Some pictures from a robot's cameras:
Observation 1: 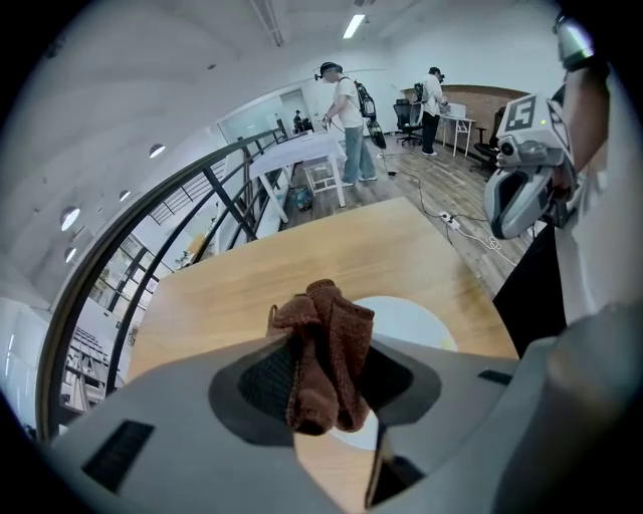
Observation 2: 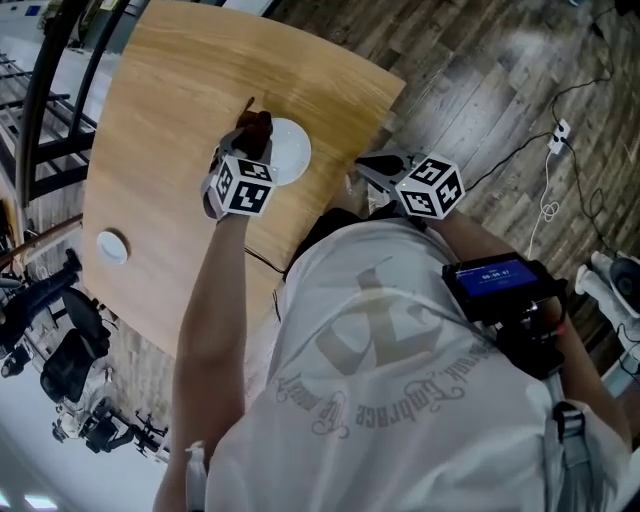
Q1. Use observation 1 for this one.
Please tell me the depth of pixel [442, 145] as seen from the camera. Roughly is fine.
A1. about 2.5 m

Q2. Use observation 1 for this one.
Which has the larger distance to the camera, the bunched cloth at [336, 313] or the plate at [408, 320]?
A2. the plate

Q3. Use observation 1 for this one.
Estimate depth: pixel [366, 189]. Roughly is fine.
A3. about 1.8 m

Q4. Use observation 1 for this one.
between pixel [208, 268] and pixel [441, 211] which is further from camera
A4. pixel [441, 211]

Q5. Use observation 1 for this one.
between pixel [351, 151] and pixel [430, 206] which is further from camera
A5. pixel [351, 151]

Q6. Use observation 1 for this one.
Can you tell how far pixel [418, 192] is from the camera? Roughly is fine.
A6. about 1.5 m

